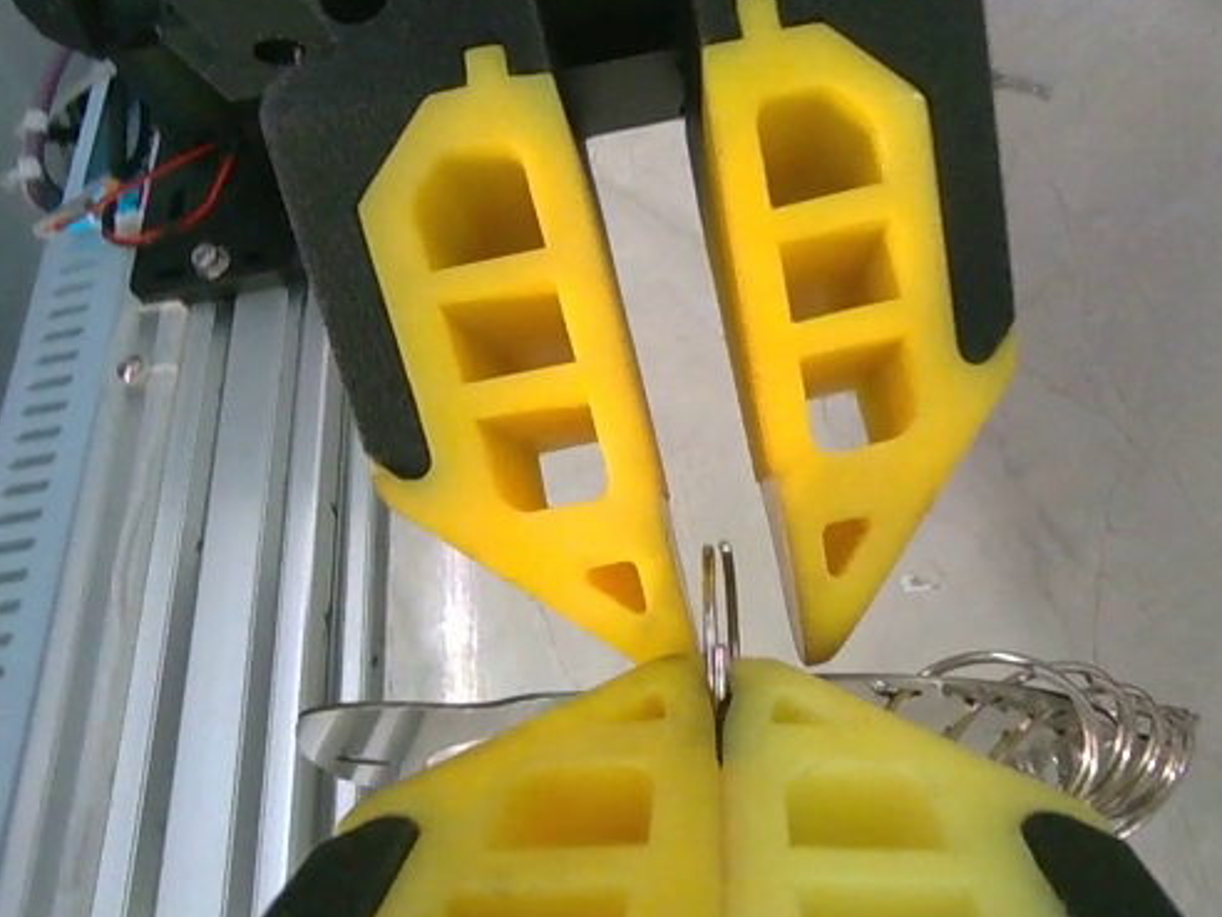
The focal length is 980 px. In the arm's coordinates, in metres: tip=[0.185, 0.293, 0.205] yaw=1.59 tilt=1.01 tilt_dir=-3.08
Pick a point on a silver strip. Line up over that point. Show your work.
Silver strip: at (209, 841)
Where the gripper would land: (780, 857)
Error right in the picture: about -0.164 m
Error up in the picture: about 0.007 m
Picture right, in the arm's axes = (cos(yaw), sin(yaw)) = (cos(1.59), sin(1.59)) = (-0.019, 1.000)
Picture up, in the arm's axes = (-sin(yaw), cos(yaw)) = (-1.000, -0.019)
Move = error right * picture right + error up * picture up = -0.164 * (-0.019, 1.000) + 0.007 * (-1.000, -0.019) = (-0.004, -0.164) m
New position = tip + move = (0.185, 0.293) + (-0.004, -0.164) = (0.181, 0.129) m
Length of the move = sqrt((-0.004)^2 + (-0.164)^2) = 0.164 m
Lined up before moving (within 0.02 m)? 0.164 >= 0.02, so no
